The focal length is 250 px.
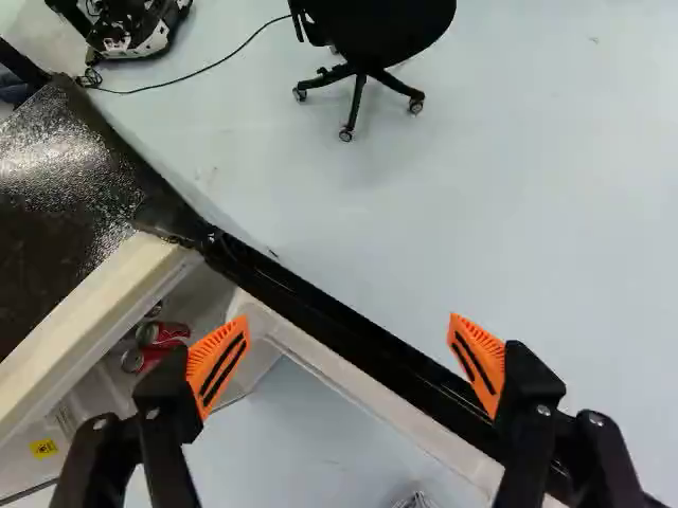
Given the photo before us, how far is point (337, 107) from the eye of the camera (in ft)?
4.379

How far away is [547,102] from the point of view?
1240mm

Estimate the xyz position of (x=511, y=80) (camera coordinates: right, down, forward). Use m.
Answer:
(0.842, -0.951, 1.297)

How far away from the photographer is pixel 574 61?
1304mm

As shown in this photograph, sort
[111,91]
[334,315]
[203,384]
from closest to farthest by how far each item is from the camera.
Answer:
[203,384]
[334,315]
[111,91]

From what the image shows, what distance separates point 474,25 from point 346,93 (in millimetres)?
869

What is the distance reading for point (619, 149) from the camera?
113.6cm

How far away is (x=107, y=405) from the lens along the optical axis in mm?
477

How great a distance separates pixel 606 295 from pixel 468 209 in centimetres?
61.3

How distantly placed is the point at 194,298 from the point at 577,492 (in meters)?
0.654

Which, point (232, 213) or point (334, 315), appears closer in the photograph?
point (334, 315)

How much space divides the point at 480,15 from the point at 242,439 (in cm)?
246.3

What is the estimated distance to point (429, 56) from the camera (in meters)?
1.385

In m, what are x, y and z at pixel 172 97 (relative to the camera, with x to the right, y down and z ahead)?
(-1.044, -0.978, 1.468)

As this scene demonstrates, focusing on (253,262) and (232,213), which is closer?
(253,262)

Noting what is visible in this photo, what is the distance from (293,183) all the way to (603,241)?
1.358m

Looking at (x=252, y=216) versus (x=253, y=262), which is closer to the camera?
(x=253, y=262)

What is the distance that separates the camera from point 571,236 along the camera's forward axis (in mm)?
1036

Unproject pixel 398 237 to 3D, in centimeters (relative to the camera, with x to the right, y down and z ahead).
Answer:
(21.6, -11.3, 109.7)

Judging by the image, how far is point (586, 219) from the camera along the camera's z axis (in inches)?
41.41

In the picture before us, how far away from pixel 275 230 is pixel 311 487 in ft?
3.247

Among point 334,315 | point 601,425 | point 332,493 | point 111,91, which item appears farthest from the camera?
point 111,91

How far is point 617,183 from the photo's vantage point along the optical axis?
1.088m
